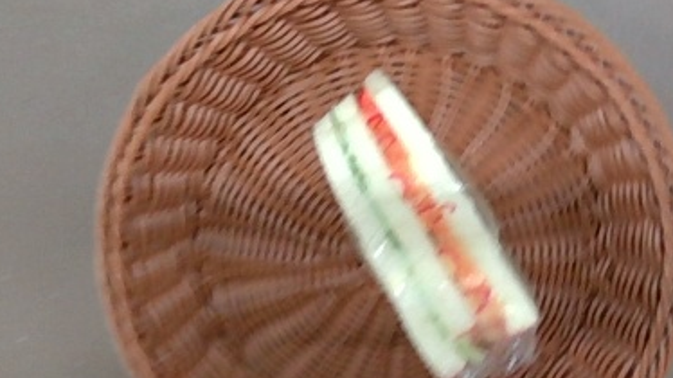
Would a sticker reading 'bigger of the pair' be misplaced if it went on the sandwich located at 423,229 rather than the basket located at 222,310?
Yes
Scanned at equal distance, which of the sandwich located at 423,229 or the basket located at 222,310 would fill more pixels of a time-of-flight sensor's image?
The basket
